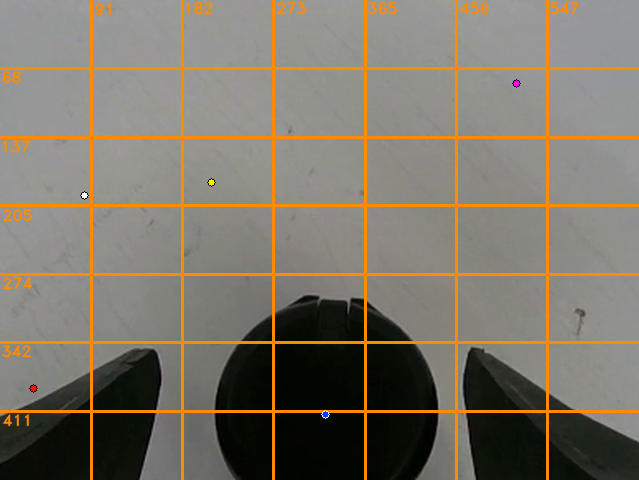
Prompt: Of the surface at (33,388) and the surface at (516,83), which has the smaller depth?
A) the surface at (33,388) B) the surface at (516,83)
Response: A) the surface at (33,388)

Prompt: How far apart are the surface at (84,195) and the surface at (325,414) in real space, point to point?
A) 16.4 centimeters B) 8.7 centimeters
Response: A) 16.4 centimeters

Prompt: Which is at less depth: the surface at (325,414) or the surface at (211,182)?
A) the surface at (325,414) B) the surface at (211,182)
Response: A) the surface at (325,414)

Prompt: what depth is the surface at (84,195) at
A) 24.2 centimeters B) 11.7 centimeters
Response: A) 24.2 centimeters

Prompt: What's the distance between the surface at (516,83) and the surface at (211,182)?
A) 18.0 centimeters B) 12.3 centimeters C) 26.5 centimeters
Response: B) 12.3 centimeters

